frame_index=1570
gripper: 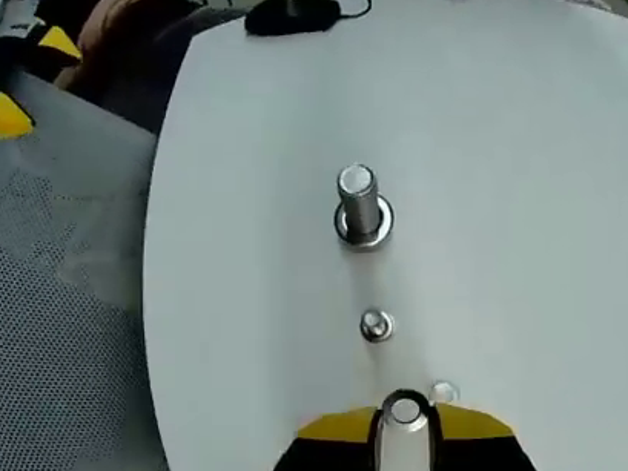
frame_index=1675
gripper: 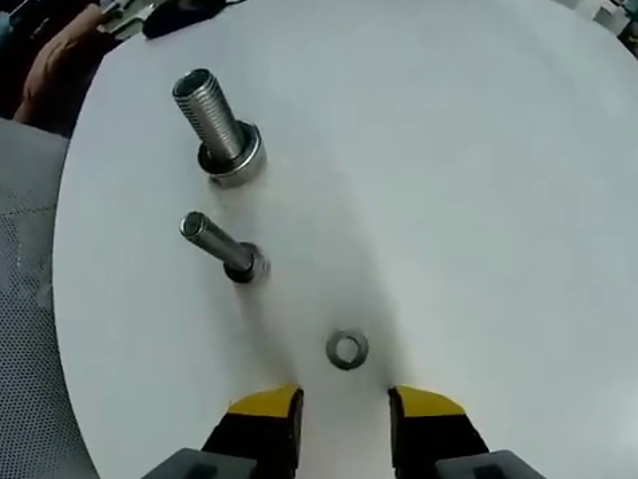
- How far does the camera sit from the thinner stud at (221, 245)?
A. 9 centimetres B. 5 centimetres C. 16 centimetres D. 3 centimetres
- A.
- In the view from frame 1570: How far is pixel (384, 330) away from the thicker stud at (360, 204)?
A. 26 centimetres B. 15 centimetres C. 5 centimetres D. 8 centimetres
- D.
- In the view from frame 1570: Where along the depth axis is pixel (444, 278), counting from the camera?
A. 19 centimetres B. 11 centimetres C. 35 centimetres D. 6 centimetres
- A.
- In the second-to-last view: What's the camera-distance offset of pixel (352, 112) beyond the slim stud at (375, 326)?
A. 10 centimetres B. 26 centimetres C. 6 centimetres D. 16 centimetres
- C.
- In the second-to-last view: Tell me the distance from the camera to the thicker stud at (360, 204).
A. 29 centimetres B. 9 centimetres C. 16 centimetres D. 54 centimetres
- C.
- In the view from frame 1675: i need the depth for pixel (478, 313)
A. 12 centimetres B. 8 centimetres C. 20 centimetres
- A.
